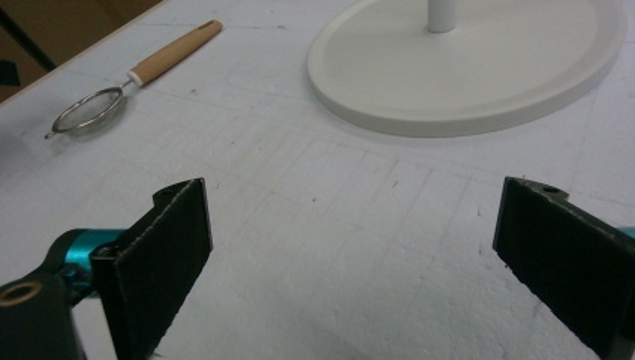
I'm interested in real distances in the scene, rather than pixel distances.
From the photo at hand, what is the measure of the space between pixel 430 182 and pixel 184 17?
0.457m

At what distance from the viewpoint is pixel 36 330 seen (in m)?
0.048

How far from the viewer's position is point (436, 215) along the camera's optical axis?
0.153m

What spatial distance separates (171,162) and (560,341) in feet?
0.783

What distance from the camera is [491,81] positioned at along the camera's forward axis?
18.5 cm

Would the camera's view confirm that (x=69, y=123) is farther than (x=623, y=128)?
Yes

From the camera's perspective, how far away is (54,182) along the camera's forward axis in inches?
10.45

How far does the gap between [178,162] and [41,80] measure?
1.253 feet

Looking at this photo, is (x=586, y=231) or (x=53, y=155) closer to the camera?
(x=586, y=231)

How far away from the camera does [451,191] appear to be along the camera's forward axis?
159 millimetres

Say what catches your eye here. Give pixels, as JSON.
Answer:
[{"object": "strainer", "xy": [89, 113]}]

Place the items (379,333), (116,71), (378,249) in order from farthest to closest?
(116,71) > (378,249) > (379,333)

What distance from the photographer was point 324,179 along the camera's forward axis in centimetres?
18.7

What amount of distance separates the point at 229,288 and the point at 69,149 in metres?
0.245

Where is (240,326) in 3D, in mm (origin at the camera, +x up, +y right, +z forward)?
(-65, -34, 143)

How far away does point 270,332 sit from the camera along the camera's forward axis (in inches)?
5.43

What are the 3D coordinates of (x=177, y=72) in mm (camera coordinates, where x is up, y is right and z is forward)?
(113, -148, 343)

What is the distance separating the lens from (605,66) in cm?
17.3
